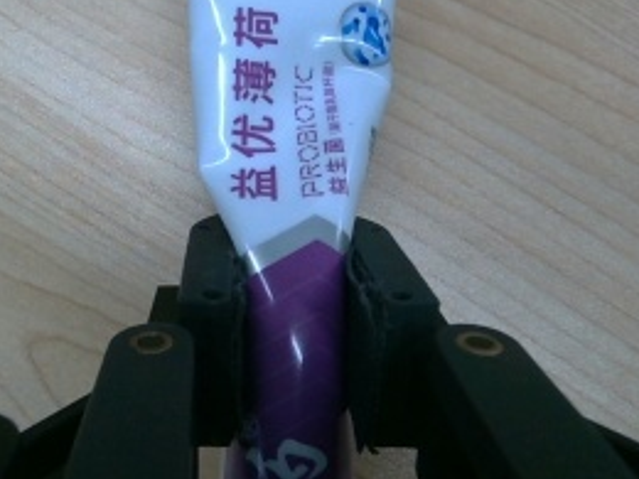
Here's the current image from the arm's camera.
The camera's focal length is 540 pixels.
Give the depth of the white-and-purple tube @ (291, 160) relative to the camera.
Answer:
The range from the camera to the white-and-purple tube @ (291, 160) is 84 mm.
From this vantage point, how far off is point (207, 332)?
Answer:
The distance between the camera and point (207, 332) comes out to 74 mm.
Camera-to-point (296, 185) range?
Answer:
Point (296, 185) sits 84 mm from the camera.
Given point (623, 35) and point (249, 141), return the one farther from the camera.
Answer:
Of the pair point (623, 35) and point (249, 141), the one farther out is point (623, 35).
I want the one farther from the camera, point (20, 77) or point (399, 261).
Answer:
From the camera's viewpoint, the farther of point (20, 77) and point (399, 261) is point (20, 77).
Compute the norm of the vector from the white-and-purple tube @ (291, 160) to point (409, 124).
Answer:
Measured in 3D, the distance from the white-and-purple tube @ (291, 160) to point (409, 124) is 50 mm.
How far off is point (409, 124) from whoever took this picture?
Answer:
The camera sees point (409, 124) at a depth of 126 mm.
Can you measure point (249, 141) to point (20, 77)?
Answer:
The 3D distance between point (249, 141) and point (20, 77) comes to 71 mm.
